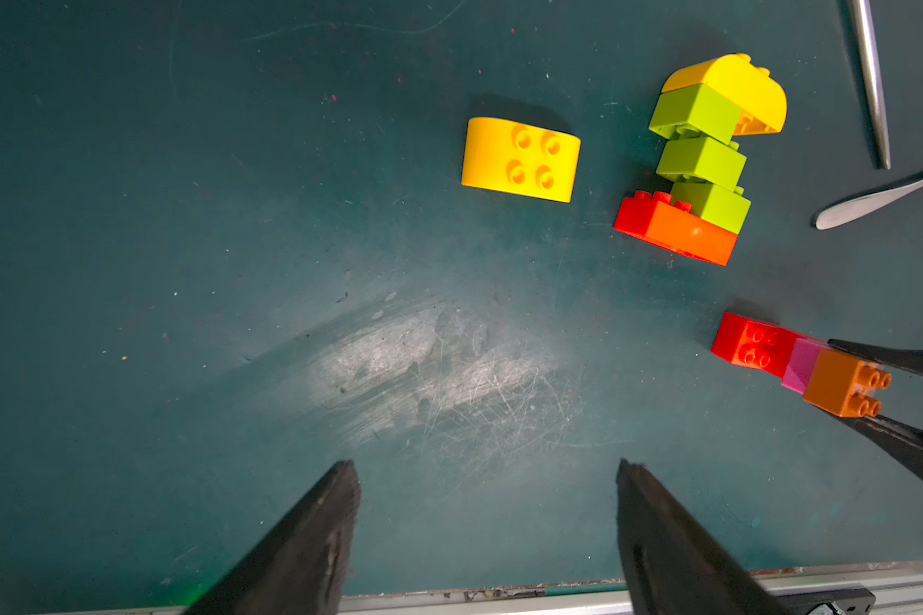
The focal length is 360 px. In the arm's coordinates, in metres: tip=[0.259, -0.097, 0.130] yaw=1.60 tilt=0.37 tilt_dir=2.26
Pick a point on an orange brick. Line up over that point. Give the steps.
Orange brick: pixel (846, 380)
Spot straight below the gripper: (428, 322)
Gap right in the picture ≈ 0.231 m
Gap up in the picture ≈ -0.033 m
Picture right, in the arm's axes = (cos(yaw), sin(yaw)) = (cos(1.60), sin(1.60)) = (-0.029, 1.000)
Picture up, in the arm's axes = (-sin(yaw), cos(yaw)) = (-1.000, -0.029)
Move = gap right × picture right + gap up × picture up = 0.231 × (-0.029, 1.000) + (-0.033) × (-1.000, -0.029) = (0.026, 0.232) m
Goal = tip + move = (0.259, -0.097) + (0.026, 0.232) = (0.285, 0.135) m
Length of the move = √(0.026² + 0.232²) = 0.233 m
Lined up before moving (within 0.02 m)? 0.233 ≥ 0.02, so no
